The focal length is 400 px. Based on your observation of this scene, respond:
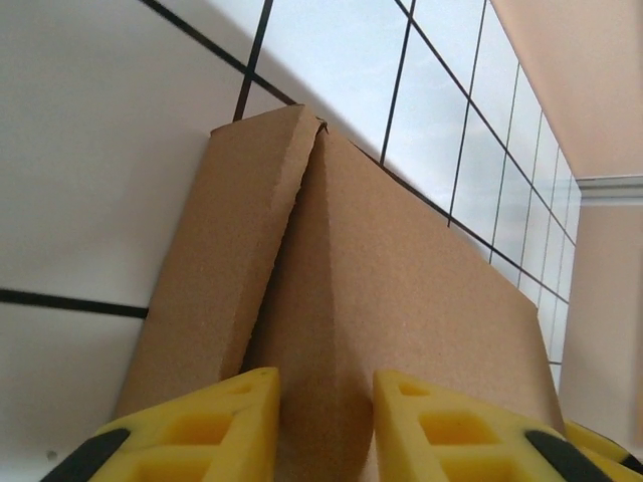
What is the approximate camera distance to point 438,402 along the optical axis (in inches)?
2.88

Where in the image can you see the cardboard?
[402, 282]

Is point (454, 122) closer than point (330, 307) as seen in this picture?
No

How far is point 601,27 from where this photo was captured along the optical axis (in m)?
0.393

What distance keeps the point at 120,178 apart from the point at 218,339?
64 millimetres

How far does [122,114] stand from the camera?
0.126 meters

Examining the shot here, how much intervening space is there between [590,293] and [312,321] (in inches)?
30.61

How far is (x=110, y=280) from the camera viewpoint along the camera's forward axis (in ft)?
0.414

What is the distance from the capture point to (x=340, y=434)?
0.083 meters

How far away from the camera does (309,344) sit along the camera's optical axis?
0.094 meters

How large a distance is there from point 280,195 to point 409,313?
0.056 metres

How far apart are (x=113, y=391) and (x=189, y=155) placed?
0.276 feet

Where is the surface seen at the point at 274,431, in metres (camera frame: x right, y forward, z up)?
(-0.010, 0.085, -0.040)

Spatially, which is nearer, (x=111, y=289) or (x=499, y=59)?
(x=111, y=289)

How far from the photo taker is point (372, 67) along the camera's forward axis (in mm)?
221

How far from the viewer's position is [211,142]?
0.147 m

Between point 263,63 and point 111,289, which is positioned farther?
point 263,63

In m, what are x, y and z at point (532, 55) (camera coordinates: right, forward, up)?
(0.242, 0.446, 0.213)
